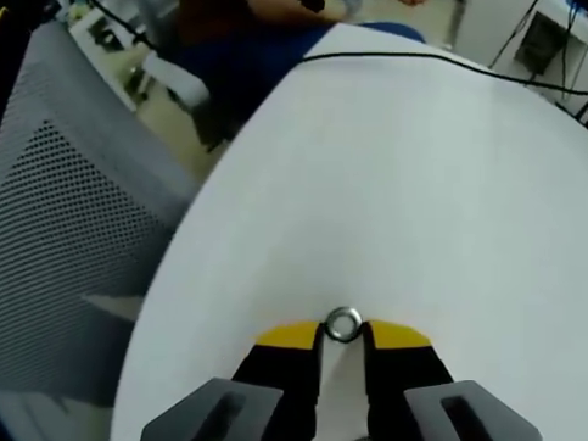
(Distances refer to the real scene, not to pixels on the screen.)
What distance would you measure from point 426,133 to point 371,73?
0.251 ft

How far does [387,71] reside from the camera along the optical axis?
187mm

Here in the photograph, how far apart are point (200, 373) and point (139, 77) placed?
2.368 metres

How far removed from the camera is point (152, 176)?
14.9 cm

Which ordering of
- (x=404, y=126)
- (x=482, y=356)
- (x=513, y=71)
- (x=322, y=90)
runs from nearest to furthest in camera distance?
(x=482, y=356) → (x=404, y=126) → (x=322, y=90) → (x=513, y=71)

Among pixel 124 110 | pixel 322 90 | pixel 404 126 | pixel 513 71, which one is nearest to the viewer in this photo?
pixel 124 110

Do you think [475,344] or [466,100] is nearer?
[475,344]

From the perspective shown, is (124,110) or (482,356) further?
(124,110)

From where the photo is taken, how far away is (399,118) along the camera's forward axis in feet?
0.543

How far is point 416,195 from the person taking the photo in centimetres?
14.2

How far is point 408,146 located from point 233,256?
13.2 cm

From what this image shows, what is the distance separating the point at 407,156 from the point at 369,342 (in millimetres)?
118

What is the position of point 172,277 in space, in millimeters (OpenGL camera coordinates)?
(-78, -36, -148)

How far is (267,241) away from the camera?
5.79 inches

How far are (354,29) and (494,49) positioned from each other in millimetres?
1818

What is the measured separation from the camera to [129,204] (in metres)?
0.152

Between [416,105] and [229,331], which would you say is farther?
[416,105]

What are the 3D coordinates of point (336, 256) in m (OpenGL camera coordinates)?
(0.023, -0.020, -0.138)

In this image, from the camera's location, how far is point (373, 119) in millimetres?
168

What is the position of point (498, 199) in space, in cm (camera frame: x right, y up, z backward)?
(13.4, 1.3, -13.2)

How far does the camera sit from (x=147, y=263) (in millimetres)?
185

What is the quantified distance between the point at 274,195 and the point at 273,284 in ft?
0.176

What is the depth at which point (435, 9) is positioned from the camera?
1.600 meters
